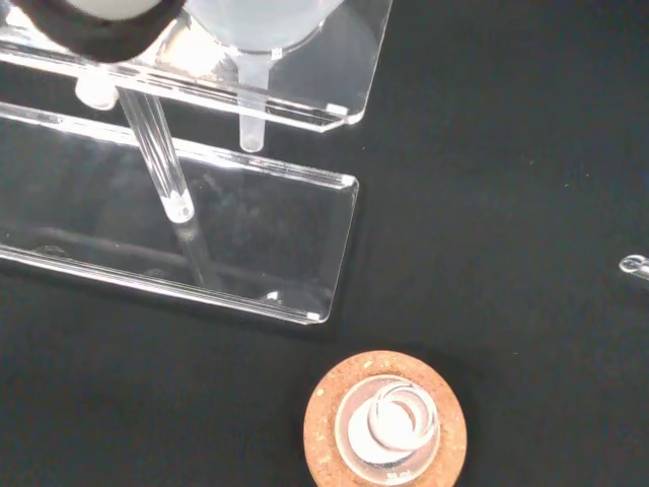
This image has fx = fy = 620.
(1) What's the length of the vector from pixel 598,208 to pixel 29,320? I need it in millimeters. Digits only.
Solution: 343
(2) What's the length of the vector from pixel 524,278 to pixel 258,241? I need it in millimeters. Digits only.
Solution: 160
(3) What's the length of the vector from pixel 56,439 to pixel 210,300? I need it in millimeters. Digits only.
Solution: 105
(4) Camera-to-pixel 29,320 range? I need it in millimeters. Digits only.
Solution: 346
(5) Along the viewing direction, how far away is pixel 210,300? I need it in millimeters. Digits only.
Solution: 355
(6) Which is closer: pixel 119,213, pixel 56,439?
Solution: pixel 56,439
